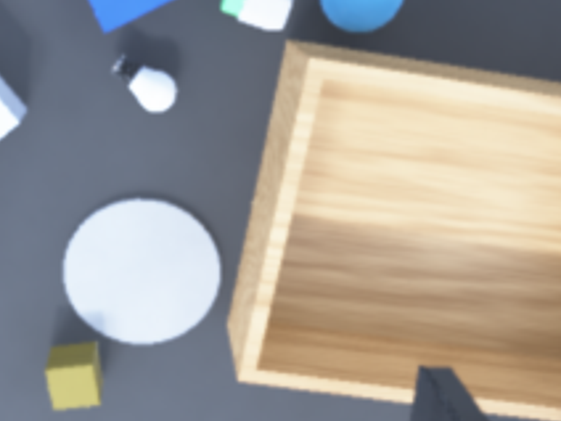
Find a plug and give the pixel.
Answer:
[258, 1]

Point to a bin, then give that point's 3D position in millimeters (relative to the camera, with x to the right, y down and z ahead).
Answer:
[480, 234], at (113, 15, 472)

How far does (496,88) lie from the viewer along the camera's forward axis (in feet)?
1.24

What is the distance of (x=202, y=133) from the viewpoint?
430 mm

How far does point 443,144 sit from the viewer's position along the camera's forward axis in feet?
1.48

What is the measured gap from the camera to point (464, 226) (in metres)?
0.47

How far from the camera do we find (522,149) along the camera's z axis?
1.503ft

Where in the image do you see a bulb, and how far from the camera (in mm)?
(146, 83), 399 mm

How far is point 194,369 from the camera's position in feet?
1.57

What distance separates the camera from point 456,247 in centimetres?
47.2

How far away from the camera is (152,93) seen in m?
0.40

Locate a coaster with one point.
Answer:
(141, 271)
